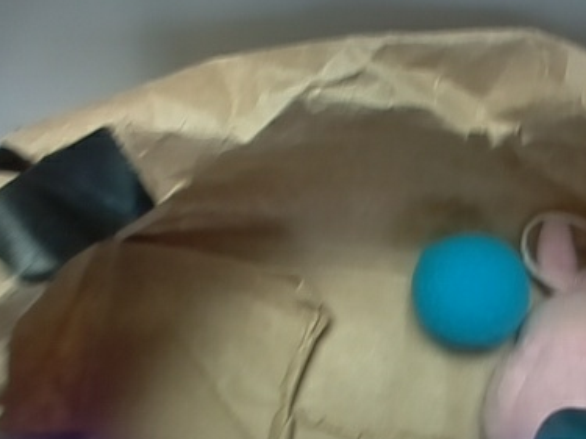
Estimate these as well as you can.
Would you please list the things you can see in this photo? Brown paper, a blue ball, a pink rounded object and a black object.
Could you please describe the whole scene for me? The photo looks down on crumpled brown paper, which seems to be an open bag, against a grey background. A blue ball rests on the paper beside a pale pink rounded object at the right edge. A black object sits at the left, and the picture is somewhat blurry.
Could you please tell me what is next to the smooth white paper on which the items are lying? The paper is actually brown and crumpled; a grey surface is beyond it.
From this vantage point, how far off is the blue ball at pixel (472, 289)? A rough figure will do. 167 mm.
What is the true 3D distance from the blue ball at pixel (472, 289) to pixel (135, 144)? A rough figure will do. 113 mm.
